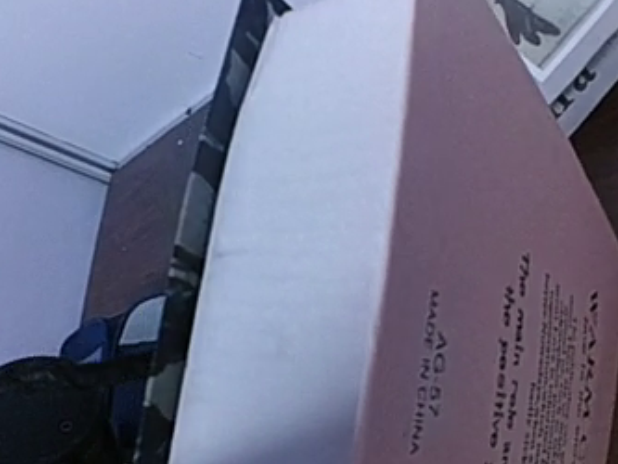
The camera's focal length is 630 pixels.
Say the depth of the book at column 459, row 372.
A. 2.8 centimeters
B. 12.3 centimeters
C. 25.9 centimeters
D. 5.9 centimeters
=> B
Can you tell if pixel column 54, row 377 is more than 46 centimeters away from the camera?
A. No
B. Yes
=> A
What's the distance from my viewpoint to pixel column 440, row 429?
A. 19.8 centimeters
B. 33.7 centimeters
C. 57.2 centimeters
D. 11.7 centimeters
=> D
How far is it from pixel column 251, row 166 over to the book at column 459, row 372?
A. 5.9 centimeters
B. 3.4 centimeters
C. 1.9 centimeters
=> A
How far is pixel column 440, row 429 from pixel column 80, row 58?
A. 136.2 centimeters
B. 32.3 centimeters
C. 66.3 centimeters
D. 15.7 centimeters
=> C
Does the gap between the lens and pixel column 80, row 58 exceed 100 centimeters?
A. Yes
B. No
=> B
depth from camera for pixel column 251, row 166
A. 23.7 centimeters
B. 12.6 centimeters
C. 44.5 centimeters
=> B
Are the camera and pixel column 279, row 425 separated by more than 5 centimeters?
A. No
B. Yes
=> B
